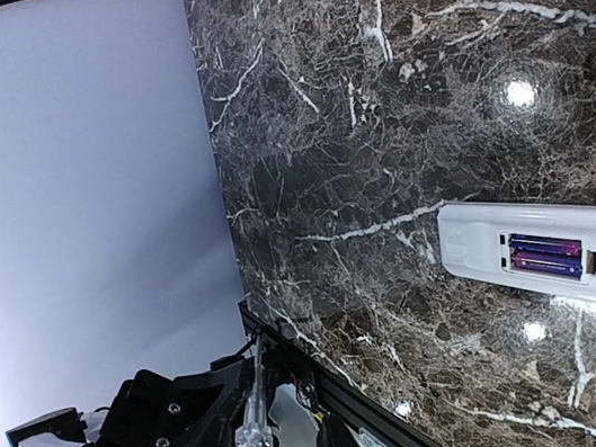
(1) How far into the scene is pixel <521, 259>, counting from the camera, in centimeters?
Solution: That's 19.2 centimeters.
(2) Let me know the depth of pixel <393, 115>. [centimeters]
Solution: Maybe 28.0 centimeters.
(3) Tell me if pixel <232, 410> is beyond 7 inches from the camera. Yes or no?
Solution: no
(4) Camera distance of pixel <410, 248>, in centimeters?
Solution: Its depth is about 30.2 centimeters.
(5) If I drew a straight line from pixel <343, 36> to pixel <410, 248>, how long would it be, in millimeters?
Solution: Around 185 millimeters, point to point.
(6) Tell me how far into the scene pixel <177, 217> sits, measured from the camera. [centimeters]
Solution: Approximately 70.7 centimeters.
